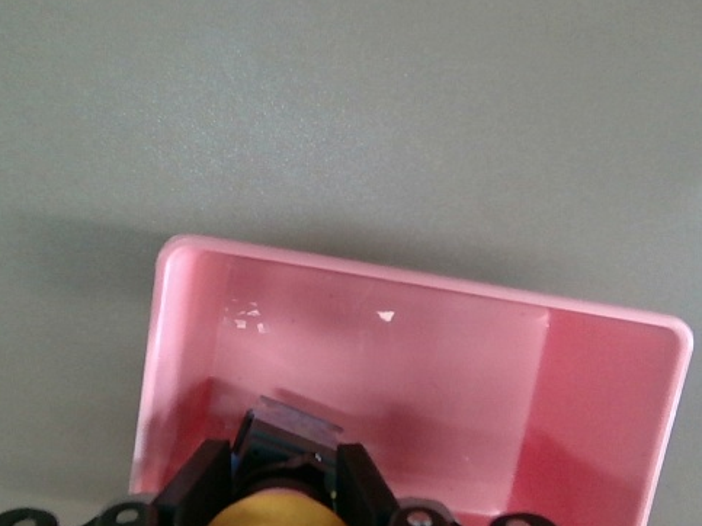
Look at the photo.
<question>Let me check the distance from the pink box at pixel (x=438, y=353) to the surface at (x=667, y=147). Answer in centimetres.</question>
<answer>11.8 centimeters.</answer>
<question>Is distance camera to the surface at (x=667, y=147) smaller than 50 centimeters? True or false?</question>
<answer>True.</answer>
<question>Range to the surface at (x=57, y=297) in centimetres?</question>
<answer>20.8 centimeters.</answer>
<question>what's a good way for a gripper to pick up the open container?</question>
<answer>pinch it by the rim</answer>
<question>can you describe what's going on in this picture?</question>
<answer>a glossy pink rectangular container sits at a slight tilt on a plain grey surface, with its lower edge partly out of view. a black gripper with a rounded yellow part reaches in from the bottom of the frame, and a few bright reflections show inside the container.</answer>
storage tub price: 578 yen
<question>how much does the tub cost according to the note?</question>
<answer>578 yen</answer>
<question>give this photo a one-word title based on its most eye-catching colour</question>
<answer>pink</answer>
